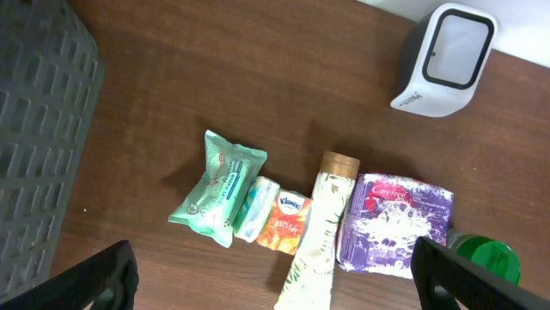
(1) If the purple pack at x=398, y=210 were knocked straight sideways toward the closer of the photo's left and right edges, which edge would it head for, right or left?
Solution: right
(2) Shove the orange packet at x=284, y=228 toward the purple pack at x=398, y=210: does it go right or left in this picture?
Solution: right
